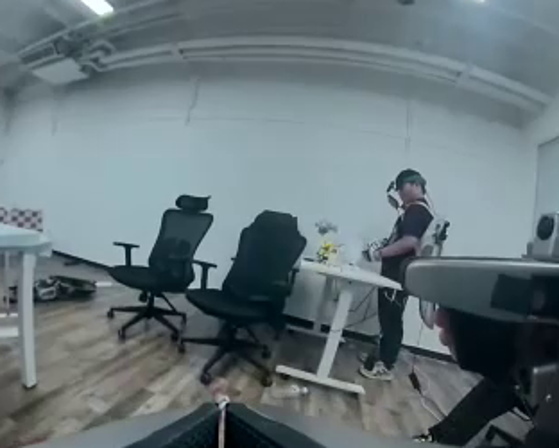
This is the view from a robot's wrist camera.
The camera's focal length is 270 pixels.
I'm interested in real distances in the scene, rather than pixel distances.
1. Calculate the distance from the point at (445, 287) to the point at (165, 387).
4.8 feet
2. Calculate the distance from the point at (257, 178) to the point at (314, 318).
5.4 feet
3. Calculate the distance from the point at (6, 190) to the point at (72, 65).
9.5 feet
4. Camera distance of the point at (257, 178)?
9.9 feet
